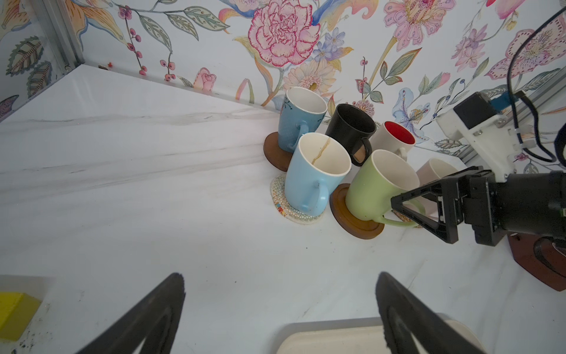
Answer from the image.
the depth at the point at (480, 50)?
504 millimetres
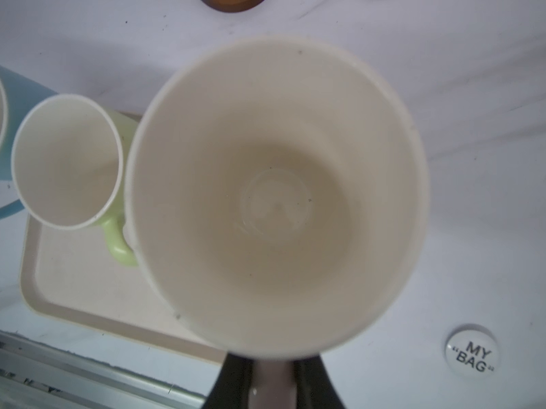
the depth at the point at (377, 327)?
227 millimetres
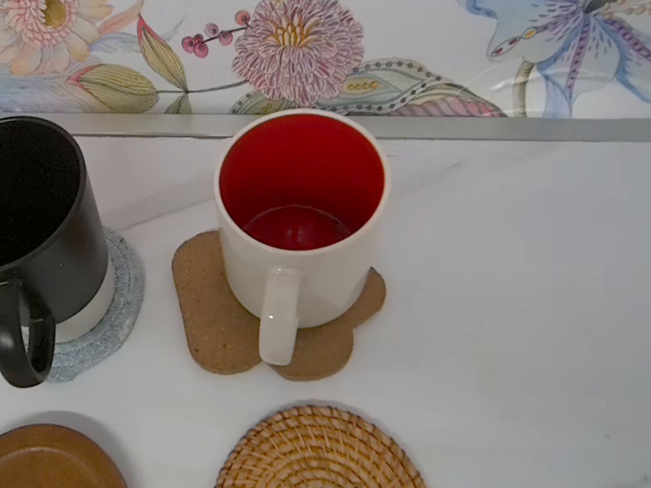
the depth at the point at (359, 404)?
310 millimetres
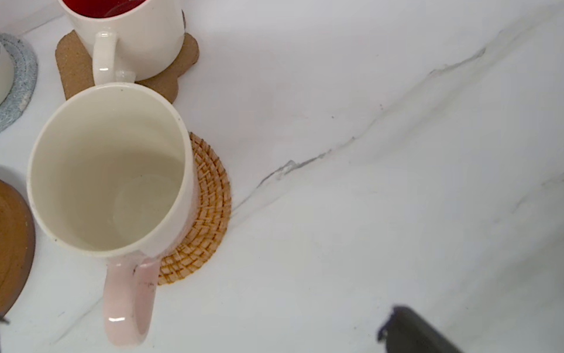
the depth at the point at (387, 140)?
314 millimetres
